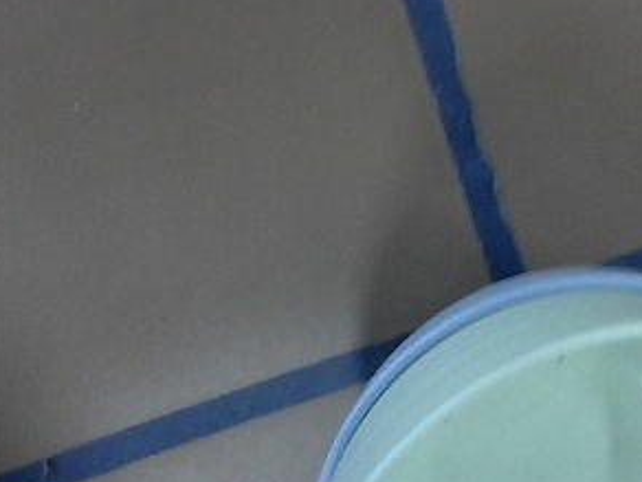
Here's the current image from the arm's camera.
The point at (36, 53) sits 28.6 centimetres from the camera.
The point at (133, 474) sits 31.6 centimetres from the camera.
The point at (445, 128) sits 28.2 centimetres from the camera.
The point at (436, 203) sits 28.8 centimetres from the camera.
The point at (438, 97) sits 28.0 centimetres from the camera.
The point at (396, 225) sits 29.1 centimetres from the camera.
